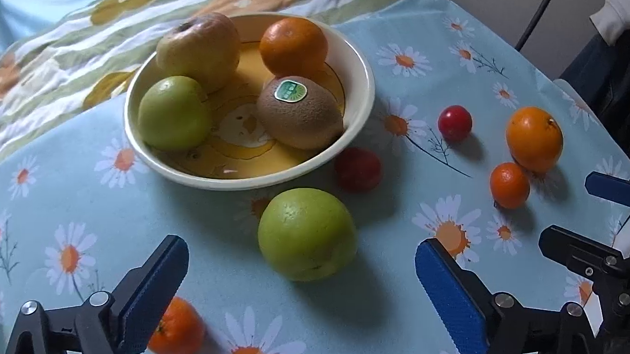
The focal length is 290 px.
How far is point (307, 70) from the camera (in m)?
0.23
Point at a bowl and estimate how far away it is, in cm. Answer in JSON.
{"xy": [364, 93], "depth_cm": 20.4}
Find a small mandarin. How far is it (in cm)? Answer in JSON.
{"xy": [177, 329], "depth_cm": 11.9}
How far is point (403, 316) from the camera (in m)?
0.15
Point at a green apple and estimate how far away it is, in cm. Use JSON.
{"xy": [306, 234], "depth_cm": 13.2}
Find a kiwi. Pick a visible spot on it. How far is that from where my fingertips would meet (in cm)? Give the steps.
Where the fingertips would meet: pixel (303, 233), depth ≈ 13.1 cm
Kiwi: pixel (301, 119), depth ≈ 18.3 cm
Ahead = object depth − fingertip depth = 18.3 − 13.1 = 5.2 cm
Right of the fingertips ≈ -0.1 cm
Down from the fingertips ≈ -6.0 cm
Distance = √(ahead² + right² + down²) = √(5.2² + (-0.1)² + (-6.0)²) = 7.9 cm
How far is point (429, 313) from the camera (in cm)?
14.9
